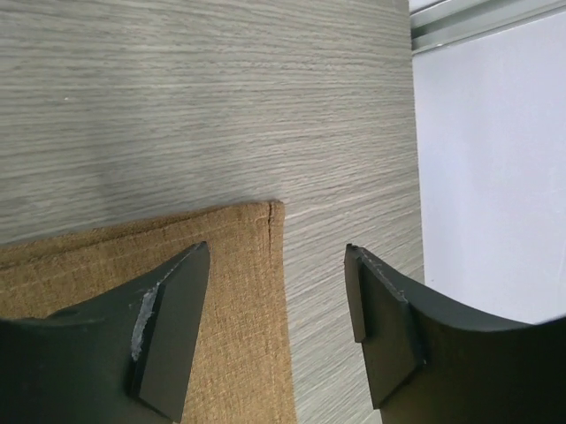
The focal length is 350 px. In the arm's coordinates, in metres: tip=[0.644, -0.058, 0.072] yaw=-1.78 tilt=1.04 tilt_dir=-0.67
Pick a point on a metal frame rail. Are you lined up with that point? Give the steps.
Metal frame rail: at (478, 18)
Going straight down, the gripper lands at: (231, 245)
Offset right in the image ≈ 0.191 m
Offset up in the image ≈ 0.170 m
Image right, in the arm's axes = (cos(yaw), sin(yaw)) = (cos(-1.78), sin(-1.78)) = (-0.208, -0.978)
Image up, in the arm's axes = (-sin(yaw), cos(yaw)) = (0.978, -0.208)
Move = offset right * image right + offset up * image up = 0.191 * (-0.208, -0.978) + 0.170 * (0.978, -0.208) = (0.127, -0.222) m
Target = tip + move = (0.644, -0.058) + (0.127, -0.222) = (0.771, -0.280) m
Distance to move = sqrt(0.127^2 + (-0.222)^2) = 0.256 m
Lined up (within 0.02 m)? 0.256 >= 0.02, so no
